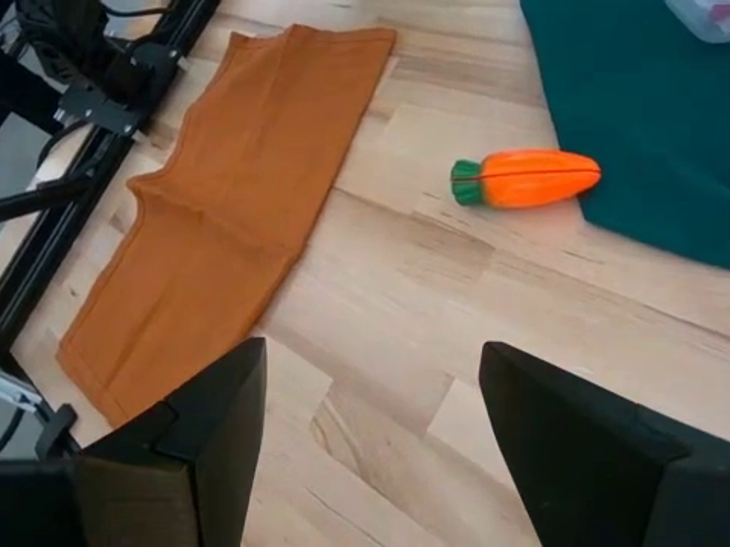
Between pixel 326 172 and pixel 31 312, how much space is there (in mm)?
425

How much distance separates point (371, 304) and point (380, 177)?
112mm

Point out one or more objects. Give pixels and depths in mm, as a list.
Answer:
- carrot (531, 180): 325 mm

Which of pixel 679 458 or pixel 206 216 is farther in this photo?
pixel 206 216

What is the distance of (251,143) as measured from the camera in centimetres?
49.4

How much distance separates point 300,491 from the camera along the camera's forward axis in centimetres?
35.3

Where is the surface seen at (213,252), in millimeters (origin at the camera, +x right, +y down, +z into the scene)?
(-146, -20, 465)

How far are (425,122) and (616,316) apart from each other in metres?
0.213

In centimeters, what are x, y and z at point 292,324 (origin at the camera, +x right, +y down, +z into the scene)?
(-6.0, 4.2, 40.5)

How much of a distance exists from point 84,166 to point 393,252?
0.441 meters

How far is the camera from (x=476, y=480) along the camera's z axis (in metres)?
0.309

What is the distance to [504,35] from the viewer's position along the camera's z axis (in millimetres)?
414

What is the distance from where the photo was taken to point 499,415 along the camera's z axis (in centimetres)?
10.1

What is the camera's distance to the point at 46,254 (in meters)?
0.576

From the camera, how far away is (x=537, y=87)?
385mm

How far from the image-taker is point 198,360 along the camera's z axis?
0.425 metres

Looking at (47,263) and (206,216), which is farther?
(47,263)
